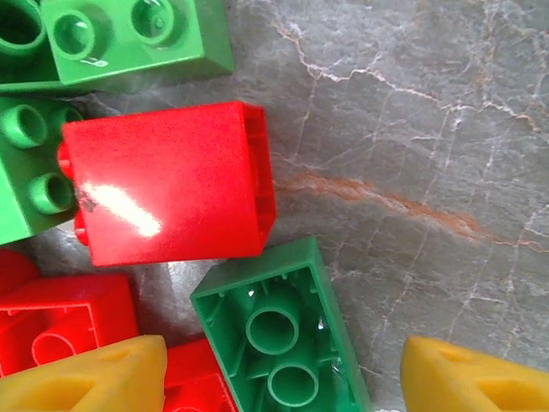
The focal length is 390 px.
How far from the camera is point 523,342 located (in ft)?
0.37

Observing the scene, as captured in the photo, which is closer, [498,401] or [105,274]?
[498,401]

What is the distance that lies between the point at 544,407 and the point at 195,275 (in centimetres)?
9.0

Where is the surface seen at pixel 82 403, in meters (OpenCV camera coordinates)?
(-0.031, 0.032, 0.062)

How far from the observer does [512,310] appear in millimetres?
110

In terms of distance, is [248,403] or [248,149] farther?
[248,403]

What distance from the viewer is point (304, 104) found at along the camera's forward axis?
0.342 ft

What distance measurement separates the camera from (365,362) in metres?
0.12

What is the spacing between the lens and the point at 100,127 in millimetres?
79

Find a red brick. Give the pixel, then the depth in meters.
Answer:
(170, 182), 0.080 meters

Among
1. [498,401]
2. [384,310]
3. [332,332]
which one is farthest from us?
[384,310]

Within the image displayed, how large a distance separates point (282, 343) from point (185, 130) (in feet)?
0.19

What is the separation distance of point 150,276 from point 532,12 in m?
0.13

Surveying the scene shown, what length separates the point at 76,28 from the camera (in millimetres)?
79

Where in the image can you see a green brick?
(294,356)

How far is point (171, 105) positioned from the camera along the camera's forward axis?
108mm

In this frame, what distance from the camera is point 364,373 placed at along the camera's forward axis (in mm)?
120

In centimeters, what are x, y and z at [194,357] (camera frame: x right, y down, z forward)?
(-2.3, 4.3, 11.1)
